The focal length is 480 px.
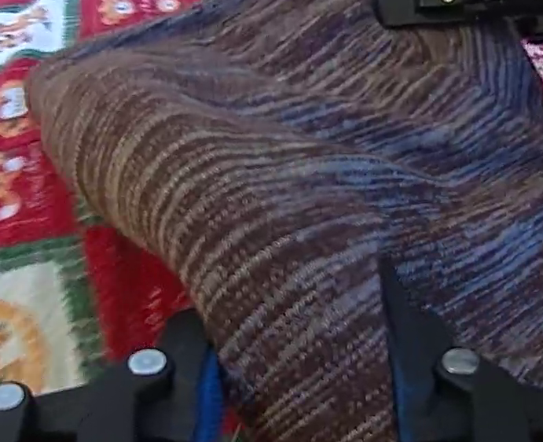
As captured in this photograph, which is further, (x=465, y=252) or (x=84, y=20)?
(x=84, y=20)

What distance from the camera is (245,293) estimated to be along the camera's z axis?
0.11 metres

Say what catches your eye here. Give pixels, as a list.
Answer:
- brown striped knit garment [317, 162]

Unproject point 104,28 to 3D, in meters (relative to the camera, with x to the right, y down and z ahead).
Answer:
(-0.123, -0.134, 0.312)

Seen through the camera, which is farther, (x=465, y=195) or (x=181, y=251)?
(x=465, y=195)

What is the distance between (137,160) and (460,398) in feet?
0.34

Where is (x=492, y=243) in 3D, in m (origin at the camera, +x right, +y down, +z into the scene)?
(0.077, 0.010, 0.156)

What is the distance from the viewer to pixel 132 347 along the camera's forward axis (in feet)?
0.56

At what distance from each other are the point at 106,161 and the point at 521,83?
171 mm

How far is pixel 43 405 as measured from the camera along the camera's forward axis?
0.07 meters

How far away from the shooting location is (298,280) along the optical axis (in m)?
0.11

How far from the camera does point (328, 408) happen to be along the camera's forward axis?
0.10 metres

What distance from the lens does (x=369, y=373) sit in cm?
9.8

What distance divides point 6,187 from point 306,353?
0.18 meters

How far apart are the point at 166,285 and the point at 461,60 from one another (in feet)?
0.51

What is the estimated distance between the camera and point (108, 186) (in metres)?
0.14

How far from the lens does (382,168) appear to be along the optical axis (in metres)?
0.16

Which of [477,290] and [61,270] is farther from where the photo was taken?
[61,270]
